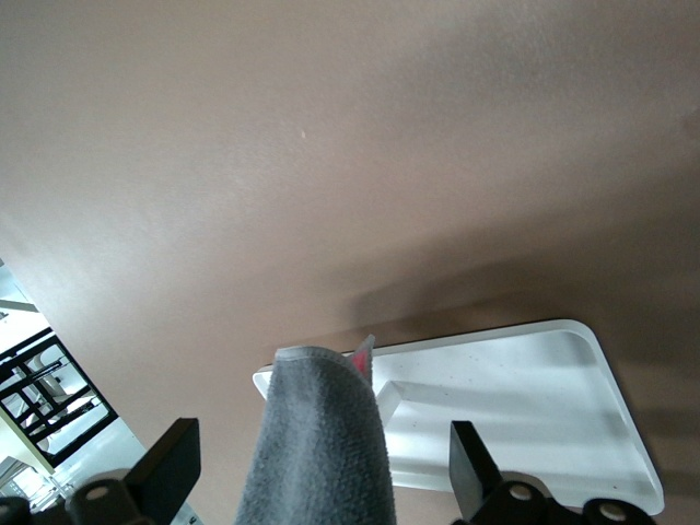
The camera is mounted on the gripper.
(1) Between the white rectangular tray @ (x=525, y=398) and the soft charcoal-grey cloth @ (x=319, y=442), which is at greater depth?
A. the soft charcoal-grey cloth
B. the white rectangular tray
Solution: B
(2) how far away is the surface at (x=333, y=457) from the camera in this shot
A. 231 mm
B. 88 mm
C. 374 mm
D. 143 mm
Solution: D
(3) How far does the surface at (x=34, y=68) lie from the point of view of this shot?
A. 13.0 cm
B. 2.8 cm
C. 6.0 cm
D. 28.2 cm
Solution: D
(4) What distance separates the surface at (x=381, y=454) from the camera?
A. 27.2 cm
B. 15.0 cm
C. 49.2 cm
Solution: B
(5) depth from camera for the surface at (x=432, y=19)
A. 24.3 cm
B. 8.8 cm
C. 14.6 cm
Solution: C
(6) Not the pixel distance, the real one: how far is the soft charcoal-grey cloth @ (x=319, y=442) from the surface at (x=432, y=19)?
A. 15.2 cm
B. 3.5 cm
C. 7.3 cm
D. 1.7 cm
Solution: A
